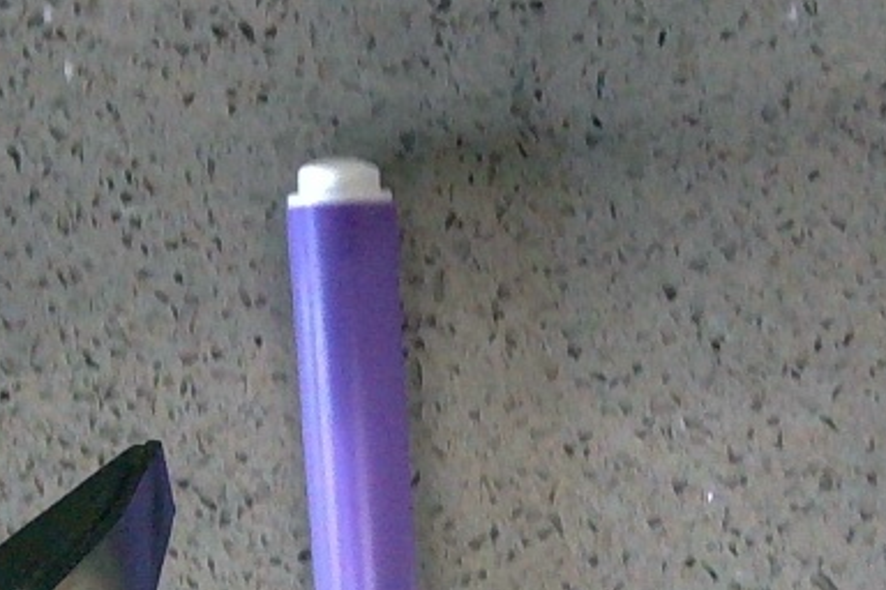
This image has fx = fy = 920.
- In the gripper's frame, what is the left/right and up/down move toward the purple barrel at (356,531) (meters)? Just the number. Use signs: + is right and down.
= [-0.022, 0.028]
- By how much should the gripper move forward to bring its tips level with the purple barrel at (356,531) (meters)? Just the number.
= 0.020
